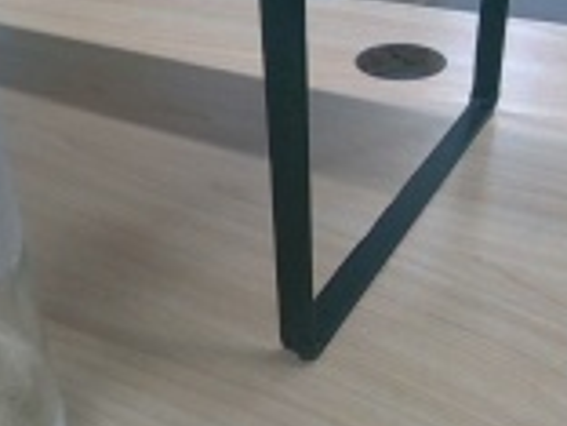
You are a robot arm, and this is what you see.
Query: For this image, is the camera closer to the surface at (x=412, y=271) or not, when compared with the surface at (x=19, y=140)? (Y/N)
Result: Y.
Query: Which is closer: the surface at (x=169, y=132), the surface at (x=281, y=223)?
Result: The surface at (x=281, y=223) is in front.
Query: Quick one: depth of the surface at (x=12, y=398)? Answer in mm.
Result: Roughly 222 mm.
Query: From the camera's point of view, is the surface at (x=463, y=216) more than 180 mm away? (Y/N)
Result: Y.
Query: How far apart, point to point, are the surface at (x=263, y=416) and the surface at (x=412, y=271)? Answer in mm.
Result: Somewhere around 101 mm.
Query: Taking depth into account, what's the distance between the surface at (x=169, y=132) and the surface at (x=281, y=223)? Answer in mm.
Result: roughly 204 mm
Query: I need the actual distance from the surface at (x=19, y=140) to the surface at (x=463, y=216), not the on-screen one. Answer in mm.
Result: 250 mm or so.
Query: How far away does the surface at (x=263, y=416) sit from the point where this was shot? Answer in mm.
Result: That's 283 mm.
